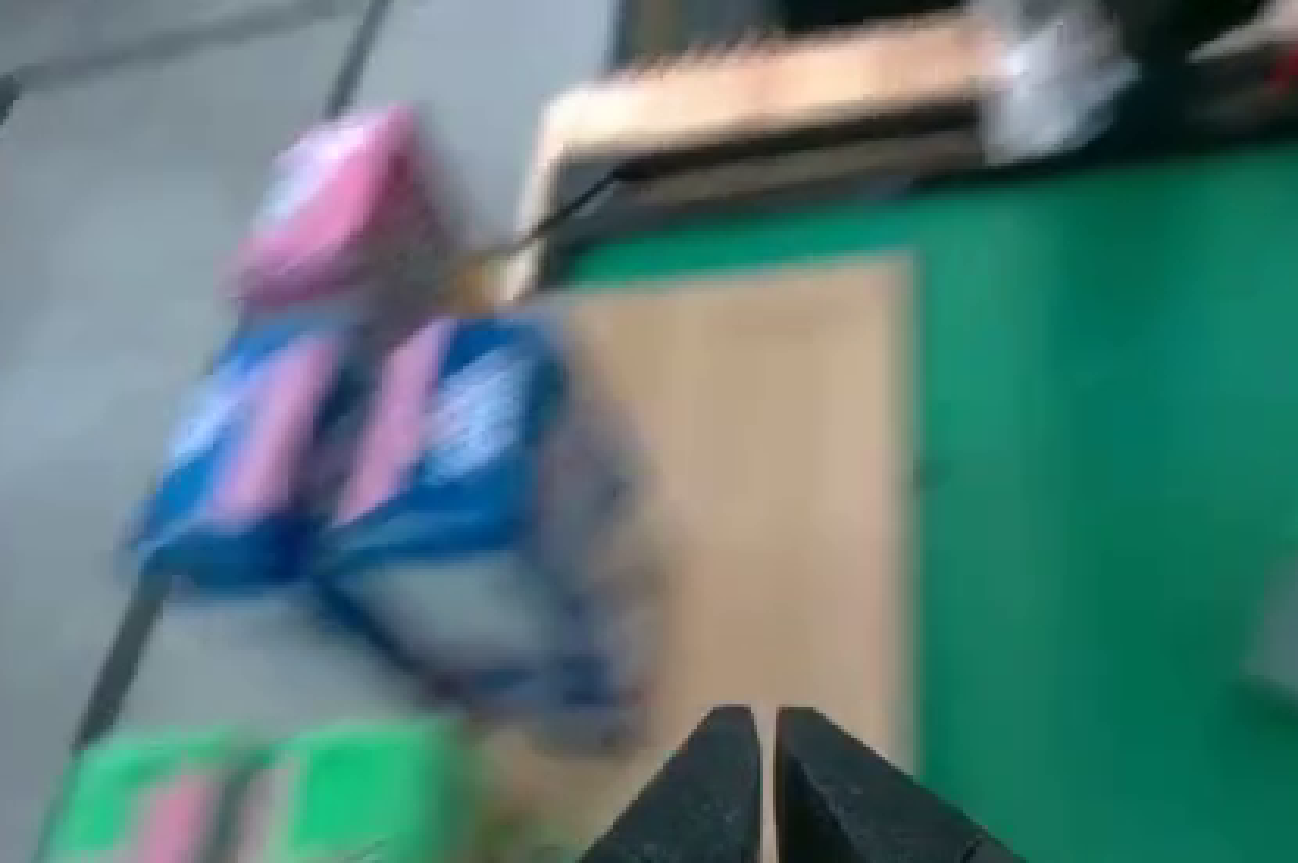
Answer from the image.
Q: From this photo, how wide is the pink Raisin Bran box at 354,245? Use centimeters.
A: 6.4 cm
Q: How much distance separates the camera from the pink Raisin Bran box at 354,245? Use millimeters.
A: 291 mm
